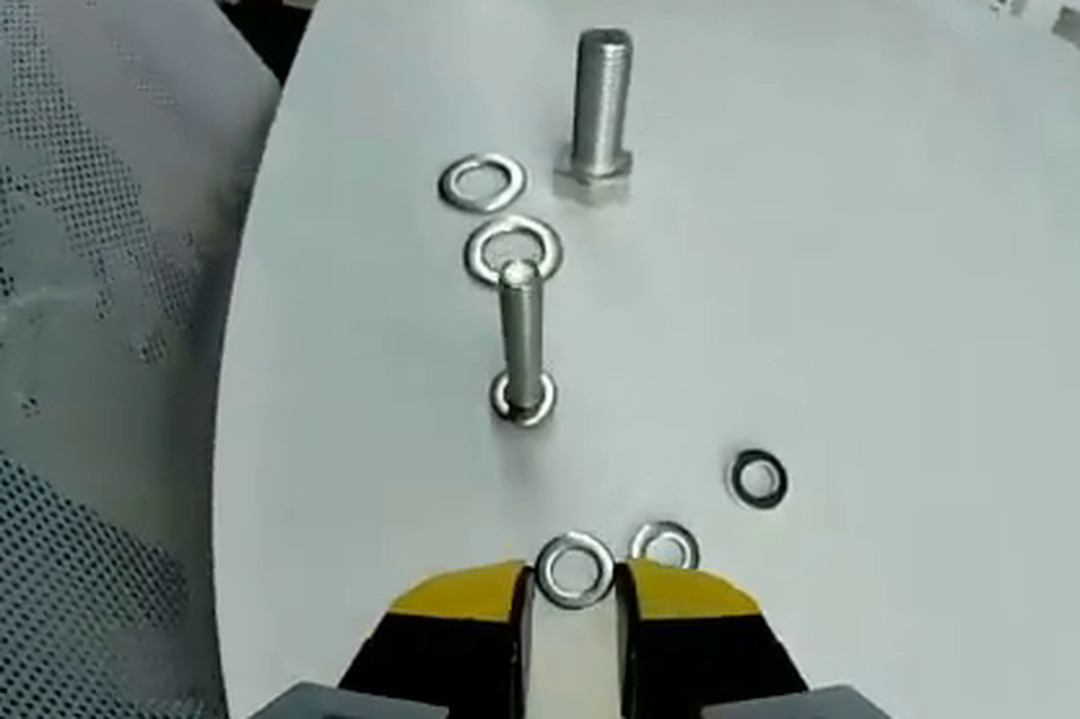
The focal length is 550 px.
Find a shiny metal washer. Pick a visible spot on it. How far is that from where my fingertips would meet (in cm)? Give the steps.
Where the fingertips would meet: at (598, 543), depth: about 12.8 cm
Shiny metal washer: at (468, 164), depth: about 22.7 cm
Forward = object depth - fingertip depth = 22.7 - 12.8 = 9.9 cm
Right of the fingertips: about -4.7 cm
Down from the fingertips: about -12.2 cm
Straight-line distance = sqrt(forward^2 + right^2 + down^2) = sqrt(9.9^2 + (-4.7)^2 + (-12.2)^2) = 16.4 cm
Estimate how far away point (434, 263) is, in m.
0.197
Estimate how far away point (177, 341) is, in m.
0.196
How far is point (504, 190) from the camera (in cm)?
21.8
